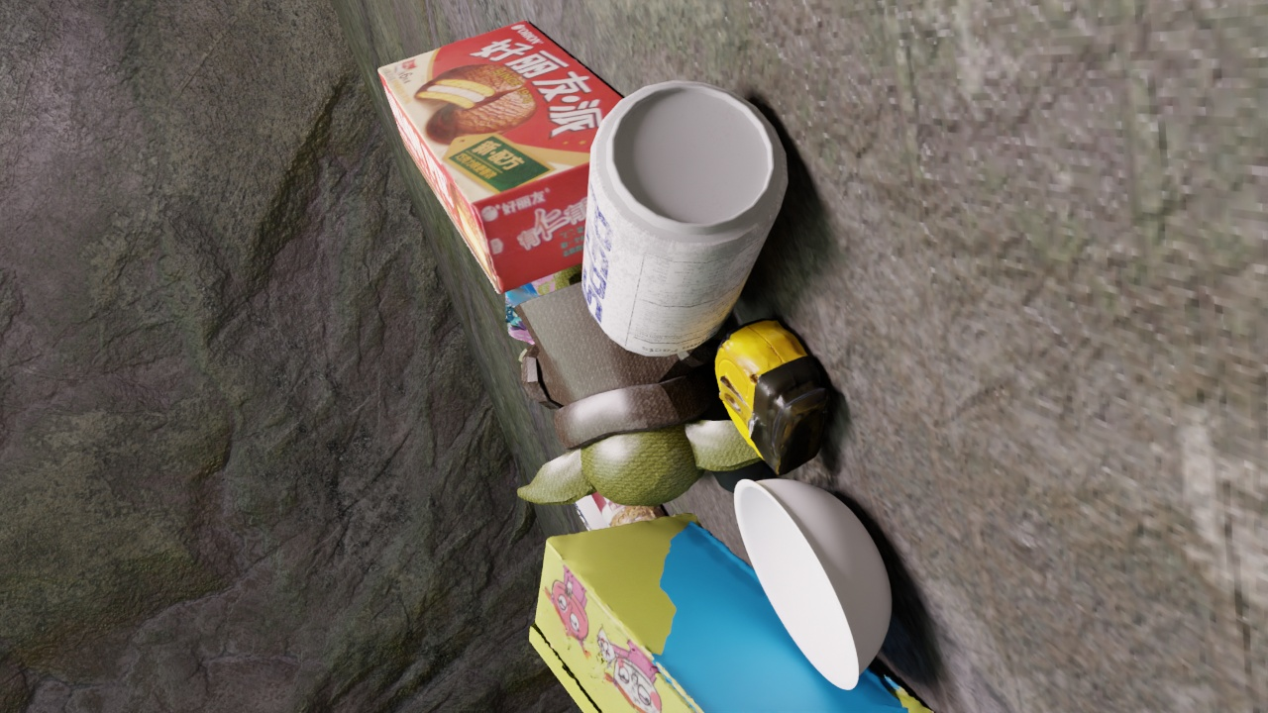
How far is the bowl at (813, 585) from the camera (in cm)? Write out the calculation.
Opposite edges: (748, 479), (853, 688)
True span ~ 11.6 cm
Span in the image = sqrt((853 - 748)**2 + (688 - 479)**2) = 234 px
Focal length ~ 910 px
Depth = focal length * true span / span in the image = 910 * 11.6 / 234 = 45.1 cm
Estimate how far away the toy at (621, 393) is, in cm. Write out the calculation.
Opposite edges: (537, 471), (770, 471)
True span ~ 13.4 cm
Span in the image = 770 - 537 = 233 px
Depth = focal length * true span / span in the image = 910 * 13.4 / 233 = 52.3 cm
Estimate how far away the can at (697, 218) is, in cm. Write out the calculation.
Opposite edges: (680, 81), (680, 355)
True span ~ 12.4 cm
Span in the image = 355 - 81 = 274 px
Depth = focal length * true span / span in the image = 910 * 12.4 / 274 = 41.2 cm
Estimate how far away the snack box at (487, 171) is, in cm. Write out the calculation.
Opposite edges: (480, 34), (567, 268)
True span ~ 15.4 cm
Span in the image = sqrt((567 - 480)**2 + (268 - 34)**2) = 250 px
Depth = focal length * true span / span in the image = 910 * 15.4 / 250 = 56.1 cm
